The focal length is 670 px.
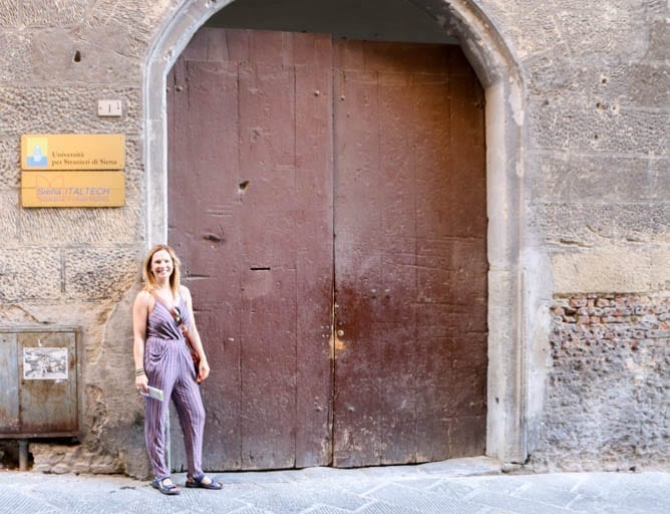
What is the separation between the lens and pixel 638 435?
392cm

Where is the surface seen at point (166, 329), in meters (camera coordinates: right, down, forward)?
(-0.82, 0.36, 3.26)

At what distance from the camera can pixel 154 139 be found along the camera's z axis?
3.52 meters

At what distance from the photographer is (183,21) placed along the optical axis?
3557 mm

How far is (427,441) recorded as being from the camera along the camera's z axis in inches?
158

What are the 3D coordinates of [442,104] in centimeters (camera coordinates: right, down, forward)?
(65, -92, 404)

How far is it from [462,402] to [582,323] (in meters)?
0.84

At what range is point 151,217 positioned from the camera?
3.54 m

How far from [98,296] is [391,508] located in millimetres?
1833

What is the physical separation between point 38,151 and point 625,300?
336 cm

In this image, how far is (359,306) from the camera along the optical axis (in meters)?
3.97

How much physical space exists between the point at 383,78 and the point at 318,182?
2.43 ft

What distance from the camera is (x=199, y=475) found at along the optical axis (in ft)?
11.2

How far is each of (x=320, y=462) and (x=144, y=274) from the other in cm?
155

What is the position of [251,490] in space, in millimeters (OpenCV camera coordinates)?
(-436, 1214, 3475)

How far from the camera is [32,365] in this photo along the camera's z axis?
11.3 feet

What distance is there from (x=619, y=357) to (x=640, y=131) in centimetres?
133

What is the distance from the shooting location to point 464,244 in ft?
13.3
